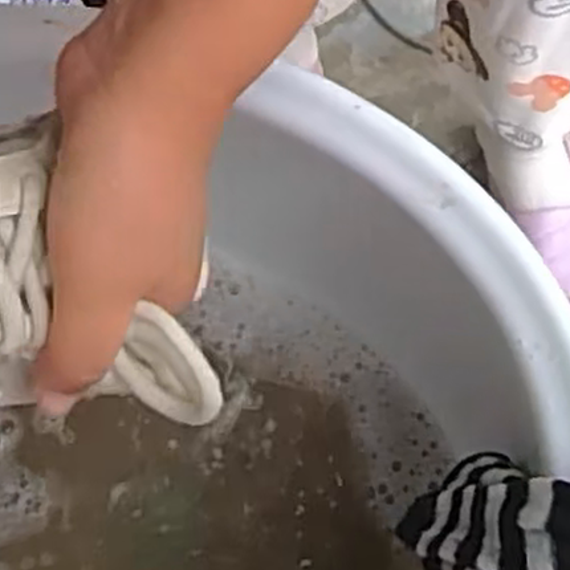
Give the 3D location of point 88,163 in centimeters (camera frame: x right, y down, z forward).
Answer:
(-5.8, -3.6, 28.8)

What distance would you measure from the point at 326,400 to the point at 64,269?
32.0 cm

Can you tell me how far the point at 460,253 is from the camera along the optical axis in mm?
410

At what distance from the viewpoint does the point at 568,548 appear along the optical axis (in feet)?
1.121

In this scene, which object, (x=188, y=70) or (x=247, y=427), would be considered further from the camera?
(x=247, y=427)

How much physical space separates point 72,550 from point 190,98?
378 millimetres

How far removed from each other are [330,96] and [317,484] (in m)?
0.243

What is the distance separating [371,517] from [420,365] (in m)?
0.095

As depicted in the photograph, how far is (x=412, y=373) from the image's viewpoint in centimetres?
59.5

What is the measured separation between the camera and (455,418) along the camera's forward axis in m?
0.576

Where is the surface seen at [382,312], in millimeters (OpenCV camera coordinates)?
(62, 17, 608)

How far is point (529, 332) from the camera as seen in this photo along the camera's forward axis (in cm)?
38.9

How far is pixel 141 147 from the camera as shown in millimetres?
285

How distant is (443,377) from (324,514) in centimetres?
10.7

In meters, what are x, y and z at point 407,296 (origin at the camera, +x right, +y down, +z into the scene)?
(0.078, 0.007, 0.608)

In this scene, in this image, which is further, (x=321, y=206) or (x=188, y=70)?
(x=321, y=206)

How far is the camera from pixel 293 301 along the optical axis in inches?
24.37

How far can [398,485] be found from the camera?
572 mm

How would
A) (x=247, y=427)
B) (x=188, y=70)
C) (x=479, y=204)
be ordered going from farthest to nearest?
(x=247, y=427) > (x=479, y=204) > (x=188, y=70)

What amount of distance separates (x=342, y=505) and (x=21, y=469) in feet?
0.641

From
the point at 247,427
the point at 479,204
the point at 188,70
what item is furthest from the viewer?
the point at 247,427

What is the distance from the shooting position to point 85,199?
0.290 m

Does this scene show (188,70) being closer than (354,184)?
Yes
